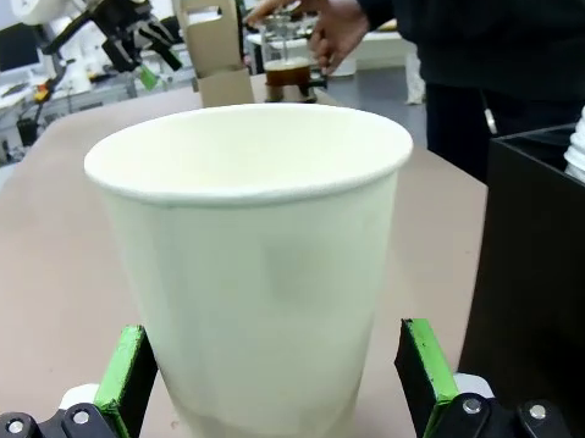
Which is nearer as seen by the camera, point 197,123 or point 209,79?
point 197,123

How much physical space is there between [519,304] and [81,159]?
67.0cm

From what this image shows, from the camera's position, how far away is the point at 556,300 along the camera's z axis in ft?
0.487

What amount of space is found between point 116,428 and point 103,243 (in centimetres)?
34.9

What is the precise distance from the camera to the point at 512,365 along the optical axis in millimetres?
180

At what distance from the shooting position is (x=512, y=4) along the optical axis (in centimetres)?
43.9

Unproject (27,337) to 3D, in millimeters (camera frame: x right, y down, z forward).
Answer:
(-201, 91, 290)

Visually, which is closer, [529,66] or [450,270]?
[450,270]

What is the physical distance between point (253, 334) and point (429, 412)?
0.049m

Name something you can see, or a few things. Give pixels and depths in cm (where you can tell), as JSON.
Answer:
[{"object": "cup", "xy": [252, 284]}, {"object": "drink", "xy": [288, 75], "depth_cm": 77.6}]

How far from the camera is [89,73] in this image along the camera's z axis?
2.719 meters

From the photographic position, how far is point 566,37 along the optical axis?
439 millimetres

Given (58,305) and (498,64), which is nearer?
(58,305)

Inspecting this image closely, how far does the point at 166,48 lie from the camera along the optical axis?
2.336 ft

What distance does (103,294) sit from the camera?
0.336 meters

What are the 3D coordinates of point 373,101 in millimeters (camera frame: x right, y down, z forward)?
(765, -1094, 4050)

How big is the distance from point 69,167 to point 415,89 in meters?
3.997

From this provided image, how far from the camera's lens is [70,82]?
2.075m
